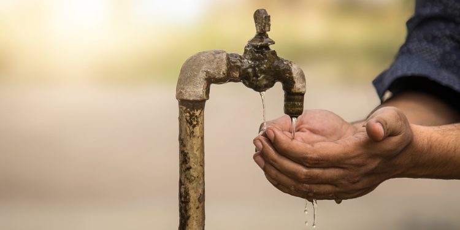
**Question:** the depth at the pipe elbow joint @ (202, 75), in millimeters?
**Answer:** 810 millimeters

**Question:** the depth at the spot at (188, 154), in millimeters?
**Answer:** 815 millimeters

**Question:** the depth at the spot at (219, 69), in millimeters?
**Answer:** 815 millimeters

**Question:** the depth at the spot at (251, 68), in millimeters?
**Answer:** 823 millimeters

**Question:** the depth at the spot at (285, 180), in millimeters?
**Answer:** 912 millimeters

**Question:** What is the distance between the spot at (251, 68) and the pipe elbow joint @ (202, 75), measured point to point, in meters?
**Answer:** 0.050 meters

